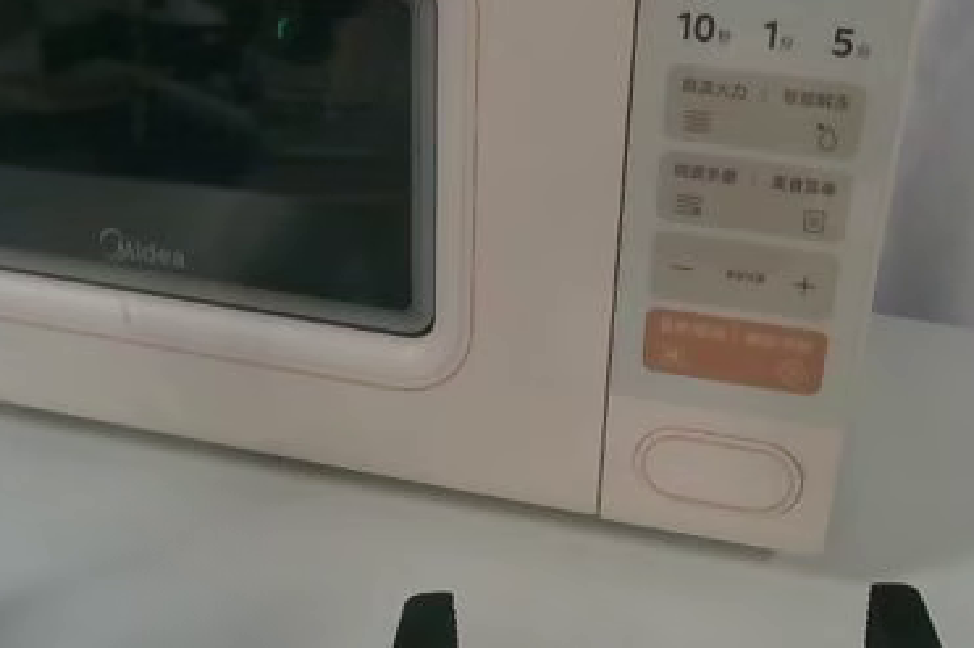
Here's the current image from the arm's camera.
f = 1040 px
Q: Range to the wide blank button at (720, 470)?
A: 35.7 centimeters
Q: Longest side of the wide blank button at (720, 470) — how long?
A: 5.8 centimeters
